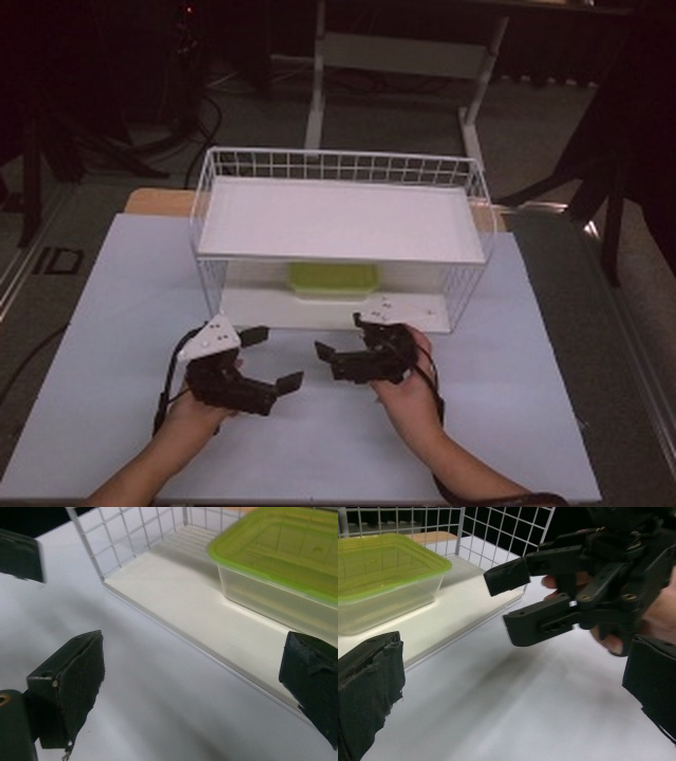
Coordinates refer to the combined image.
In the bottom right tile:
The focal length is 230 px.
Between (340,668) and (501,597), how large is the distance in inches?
11.88

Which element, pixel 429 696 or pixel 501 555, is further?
pixel 501 555

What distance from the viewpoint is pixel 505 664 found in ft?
0.86

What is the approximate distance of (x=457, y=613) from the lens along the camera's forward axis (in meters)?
0.29

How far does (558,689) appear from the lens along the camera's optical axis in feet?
0.84

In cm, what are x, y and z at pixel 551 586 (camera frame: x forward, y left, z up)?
(21.9, -4.1, 4.5)

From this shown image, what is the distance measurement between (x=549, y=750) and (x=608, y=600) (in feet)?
0.43

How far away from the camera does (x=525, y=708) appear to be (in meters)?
0.22

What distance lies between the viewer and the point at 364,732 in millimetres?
60

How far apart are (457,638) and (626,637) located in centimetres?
17.4

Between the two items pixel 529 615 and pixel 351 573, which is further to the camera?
pixel 351 573

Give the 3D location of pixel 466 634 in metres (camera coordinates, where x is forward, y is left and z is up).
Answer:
(0.281, 0.051, -0.001)

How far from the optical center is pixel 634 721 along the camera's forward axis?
251 mm

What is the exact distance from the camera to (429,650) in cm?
23.2

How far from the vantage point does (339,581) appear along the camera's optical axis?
0.854 ft

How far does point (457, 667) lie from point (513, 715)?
74mm

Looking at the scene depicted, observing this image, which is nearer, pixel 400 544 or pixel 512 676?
pixel 512 676
